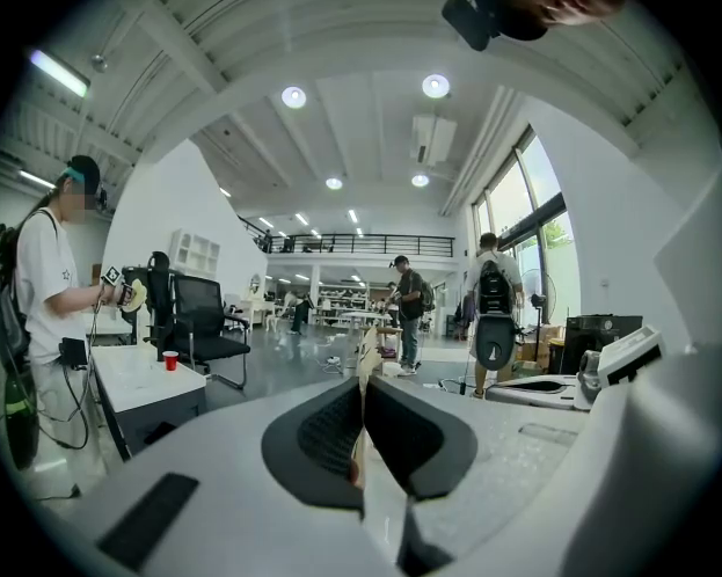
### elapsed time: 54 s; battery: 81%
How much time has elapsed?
54 seconds have elapsed.

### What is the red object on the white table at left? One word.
Cup

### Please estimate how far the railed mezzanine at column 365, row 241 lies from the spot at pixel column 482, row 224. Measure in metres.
4.01

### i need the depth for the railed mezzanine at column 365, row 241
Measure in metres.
6.38

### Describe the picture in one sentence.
A fisheye view past a gripper's dark-padded jaws shows a large white workshop where several people stand among tables, chairs and equipment, some wearing backpacks.

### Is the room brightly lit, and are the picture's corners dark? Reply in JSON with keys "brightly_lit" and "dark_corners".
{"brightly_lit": true, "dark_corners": true}

